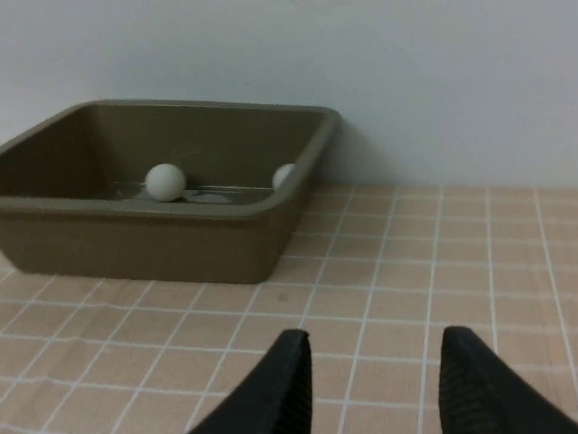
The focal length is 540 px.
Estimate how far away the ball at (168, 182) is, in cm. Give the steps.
Physical size ≈ 4.1 cm
Opposite edges: (145, 182), (185, 182)
Apparent size = 185 - 145 = 40 px
Distance = focal length × physical size / apparent size = 540 × 4.1 / 40 = 55.4 cm
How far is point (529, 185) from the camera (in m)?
0.595
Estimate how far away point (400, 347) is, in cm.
39.6
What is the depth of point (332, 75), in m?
0.566
